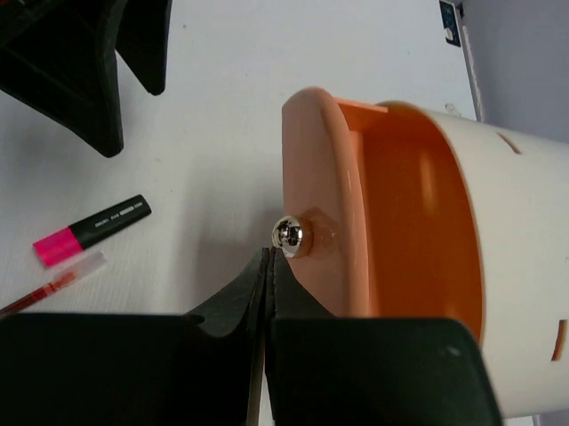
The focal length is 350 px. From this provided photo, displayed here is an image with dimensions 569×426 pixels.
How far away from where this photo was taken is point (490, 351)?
0.158 meters

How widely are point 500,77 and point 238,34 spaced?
46.1 cm

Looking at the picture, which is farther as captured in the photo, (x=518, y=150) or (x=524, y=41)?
(x=524, y=41)

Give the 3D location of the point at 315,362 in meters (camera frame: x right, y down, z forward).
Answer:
(0.003, 0.013, 0.031)

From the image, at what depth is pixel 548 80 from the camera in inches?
20.59

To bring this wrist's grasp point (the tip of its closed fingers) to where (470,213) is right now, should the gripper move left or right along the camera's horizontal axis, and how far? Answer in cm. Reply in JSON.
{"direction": "right", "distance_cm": 9.7}

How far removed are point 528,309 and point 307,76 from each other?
423 millimetres

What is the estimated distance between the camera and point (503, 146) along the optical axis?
0.205 m

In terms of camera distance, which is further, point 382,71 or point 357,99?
point 382,71

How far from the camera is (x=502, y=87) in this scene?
0.598 metres

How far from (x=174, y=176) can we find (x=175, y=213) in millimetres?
44

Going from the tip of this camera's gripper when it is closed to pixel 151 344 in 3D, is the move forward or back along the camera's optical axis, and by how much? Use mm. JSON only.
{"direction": "back", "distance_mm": 117}

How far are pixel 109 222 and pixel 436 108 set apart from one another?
20.26 inches

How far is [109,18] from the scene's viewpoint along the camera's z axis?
15.7cm

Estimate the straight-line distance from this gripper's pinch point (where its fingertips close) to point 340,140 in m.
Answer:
0.065

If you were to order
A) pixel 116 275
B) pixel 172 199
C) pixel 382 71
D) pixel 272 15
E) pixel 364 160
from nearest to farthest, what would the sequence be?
pixel 364 160 < pixel 116 275 < pixel 172 199 < pixel 272 15 < pixel 382 71

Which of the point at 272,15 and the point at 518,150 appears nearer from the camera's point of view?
the point at 518,150

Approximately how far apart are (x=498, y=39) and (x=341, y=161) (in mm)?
654

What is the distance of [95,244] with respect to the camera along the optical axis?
1.106 ft

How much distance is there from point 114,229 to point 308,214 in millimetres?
238

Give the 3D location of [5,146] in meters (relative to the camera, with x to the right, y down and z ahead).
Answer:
(-0.275, -0.071, 0.340)

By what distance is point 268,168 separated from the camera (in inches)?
16.93

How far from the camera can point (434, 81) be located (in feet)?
1.937

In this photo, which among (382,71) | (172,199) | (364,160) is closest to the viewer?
(364,160)

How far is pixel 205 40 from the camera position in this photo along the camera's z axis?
18.09 inches

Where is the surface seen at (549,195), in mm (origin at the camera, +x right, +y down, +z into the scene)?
(149, -13, 193)

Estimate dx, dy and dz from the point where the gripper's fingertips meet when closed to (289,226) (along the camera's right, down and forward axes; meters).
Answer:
(0.009, -0.012, 0.029)
